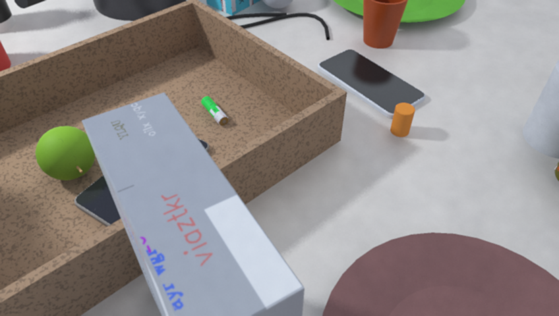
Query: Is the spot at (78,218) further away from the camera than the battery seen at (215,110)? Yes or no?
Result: no
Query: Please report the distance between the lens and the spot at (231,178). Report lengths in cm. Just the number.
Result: 45.6
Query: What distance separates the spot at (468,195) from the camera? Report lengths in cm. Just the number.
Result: 51.1
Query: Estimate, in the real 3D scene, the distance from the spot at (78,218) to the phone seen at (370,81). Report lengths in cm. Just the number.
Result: 41.1
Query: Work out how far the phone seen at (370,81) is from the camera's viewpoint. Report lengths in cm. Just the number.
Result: 64.3
